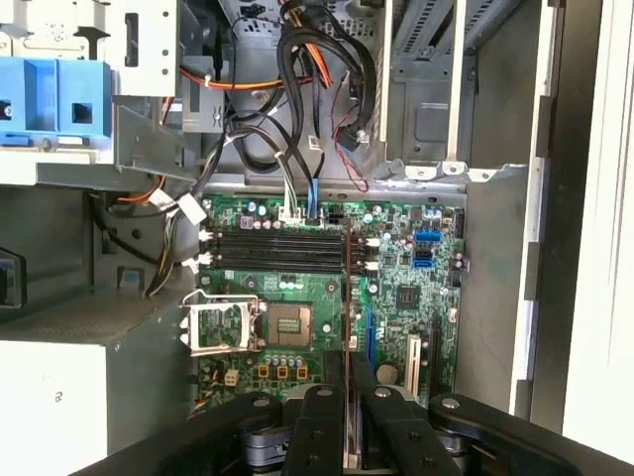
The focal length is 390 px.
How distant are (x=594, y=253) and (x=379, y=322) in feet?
0.711

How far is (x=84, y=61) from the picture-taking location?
0.666ft

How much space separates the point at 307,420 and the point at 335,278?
0.897 ft

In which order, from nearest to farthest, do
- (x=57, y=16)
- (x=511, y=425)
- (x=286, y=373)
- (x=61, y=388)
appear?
(x=511, y=425) → (x=57, y=16) → (x=61, y=388) → (x=286, y=373)

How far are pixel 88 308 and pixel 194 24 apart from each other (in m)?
0.238

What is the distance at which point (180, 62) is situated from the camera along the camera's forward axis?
31.0 cm

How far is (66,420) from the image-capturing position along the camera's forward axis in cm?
23.3

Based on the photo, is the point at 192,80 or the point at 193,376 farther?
the point at 193,376

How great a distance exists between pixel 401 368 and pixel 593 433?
0.212m

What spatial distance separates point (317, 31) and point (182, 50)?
0.124 m

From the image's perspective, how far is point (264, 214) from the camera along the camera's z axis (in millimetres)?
362

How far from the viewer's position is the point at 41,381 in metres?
0.231

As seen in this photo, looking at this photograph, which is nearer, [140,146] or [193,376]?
[140,146]

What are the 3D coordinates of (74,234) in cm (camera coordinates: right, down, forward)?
(-22.4, -0.7, 35.8)

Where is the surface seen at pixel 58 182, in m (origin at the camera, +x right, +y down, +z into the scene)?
(-0.159, -0.036, 0.239)

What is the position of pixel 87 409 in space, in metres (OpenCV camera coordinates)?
(-0.138, 0.100, 0.233)

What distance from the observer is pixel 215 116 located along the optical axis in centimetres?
31.3

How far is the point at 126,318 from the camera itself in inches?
11.19

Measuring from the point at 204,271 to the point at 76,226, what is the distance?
0.125 m

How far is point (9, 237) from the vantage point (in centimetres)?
28.1

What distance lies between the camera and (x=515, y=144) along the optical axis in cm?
25.5

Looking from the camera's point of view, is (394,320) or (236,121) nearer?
(236,121)

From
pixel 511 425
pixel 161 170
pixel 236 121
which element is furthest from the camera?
pixel 236 121
